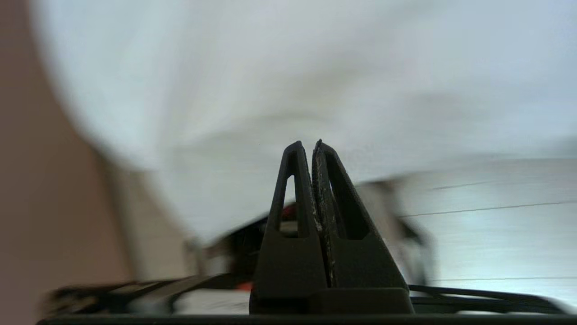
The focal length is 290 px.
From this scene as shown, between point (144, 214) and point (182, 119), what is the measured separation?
1.048 m

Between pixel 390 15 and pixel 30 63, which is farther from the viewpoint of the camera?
pixel 30 63

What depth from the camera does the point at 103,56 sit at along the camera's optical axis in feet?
0.737

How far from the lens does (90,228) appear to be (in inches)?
39.33

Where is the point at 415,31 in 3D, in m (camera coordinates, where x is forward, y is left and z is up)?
(0.163, -0.071, 0.073)

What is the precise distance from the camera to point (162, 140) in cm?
24.7

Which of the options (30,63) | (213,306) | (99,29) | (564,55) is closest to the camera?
(564,55)

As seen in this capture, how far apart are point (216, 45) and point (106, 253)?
3.732ft

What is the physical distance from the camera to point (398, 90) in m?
0.184

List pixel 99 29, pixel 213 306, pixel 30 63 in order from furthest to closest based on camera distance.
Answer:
pixel 30 63
pixel 213 306
pixel 99 29

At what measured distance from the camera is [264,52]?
0.623 ft

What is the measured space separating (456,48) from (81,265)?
120.6cm

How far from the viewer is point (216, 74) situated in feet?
0.676

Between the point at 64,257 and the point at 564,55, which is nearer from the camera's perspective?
the point at 564,55

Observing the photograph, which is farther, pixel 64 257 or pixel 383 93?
pixel 64 257

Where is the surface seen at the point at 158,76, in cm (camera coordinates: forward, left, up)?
(21.8, 9.9, 6.5)

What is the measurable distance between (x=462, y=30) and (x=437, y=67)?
0.072ft

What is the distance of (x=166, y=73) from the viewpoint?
0.706 ft

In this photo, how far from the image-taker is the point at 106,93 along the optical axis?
23.9 cm

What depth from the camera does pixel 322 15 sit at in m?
0.170

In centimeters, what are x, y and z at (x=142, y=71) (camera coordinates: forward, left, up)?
(22.0, 11.2, 6.9)

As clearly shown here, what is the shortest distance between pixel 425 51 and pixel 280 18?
8.8cm

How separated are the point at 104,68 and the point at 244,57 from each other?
121mm
